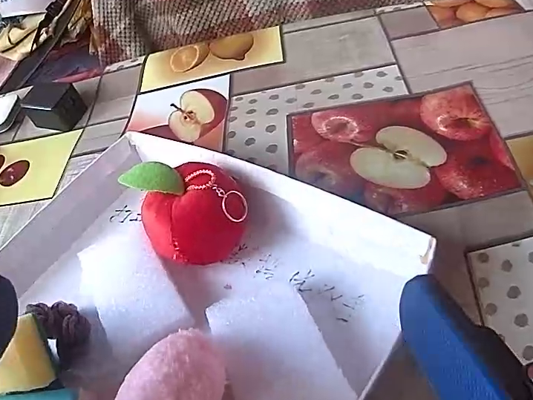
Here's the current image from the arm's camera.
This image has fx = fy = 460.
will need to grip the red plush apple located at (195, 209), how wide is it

2.5 inches

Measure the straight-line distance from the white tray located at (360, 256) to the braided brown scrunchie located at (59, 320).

7.3 inches

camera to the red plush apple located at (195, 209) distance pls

10.6 inches

